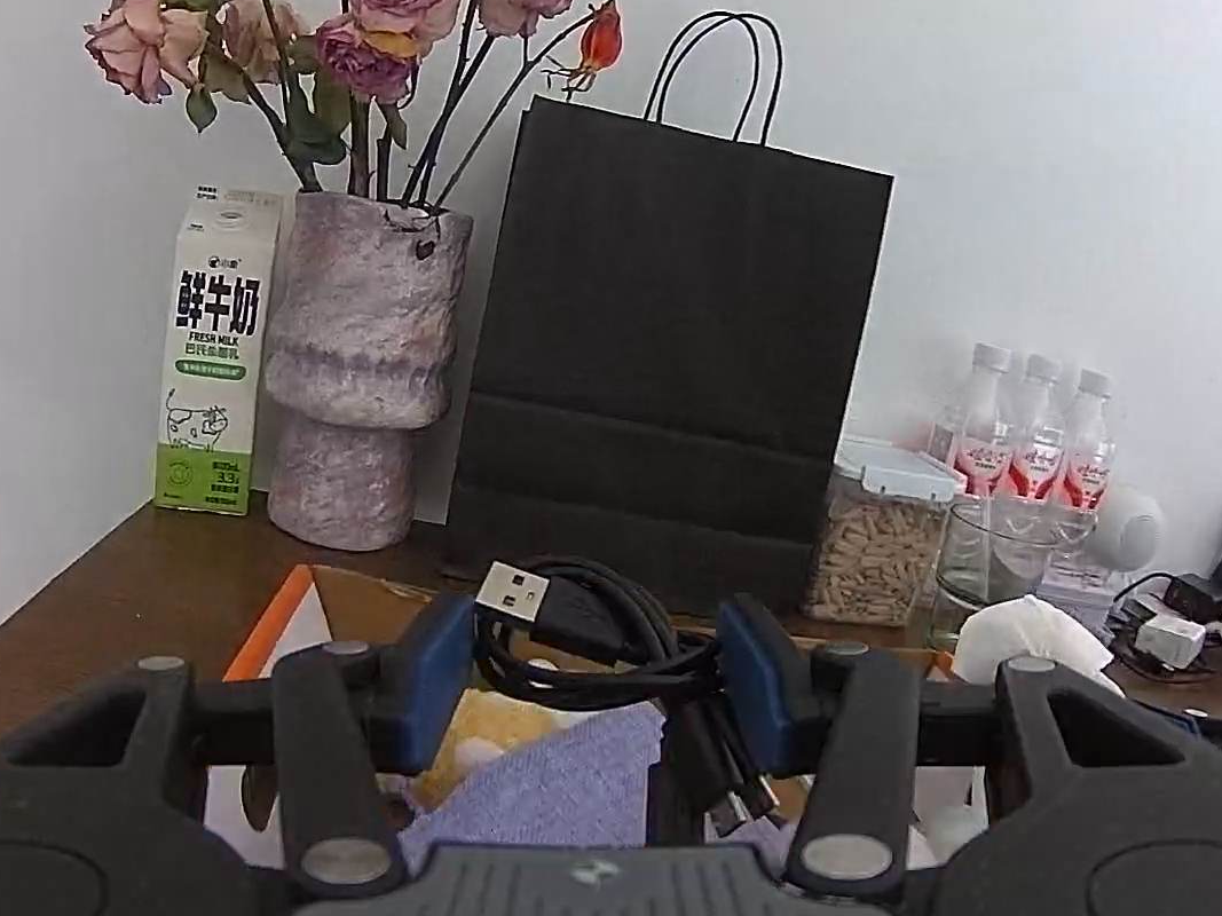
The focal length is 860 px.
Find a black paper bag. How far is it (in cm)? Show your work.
Location: (678, 282)
Opposite edges: (483, 329), (846, 400)
Span in pixels = √((846 − 483)² + (400 − 329)²) = 370 px
True span ≈ 24.9 cm
Depth = focal length × true span ÷ span in pixels = 860 × 24.9 ÷ 370 = 57.9 cm
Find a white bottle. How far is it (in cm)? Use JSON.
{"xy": [1035, 463], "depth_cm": 66.8}
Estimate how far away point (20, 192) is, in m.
0.61
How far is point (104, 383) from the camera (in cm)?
64.8
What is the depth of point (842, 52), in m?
0.64
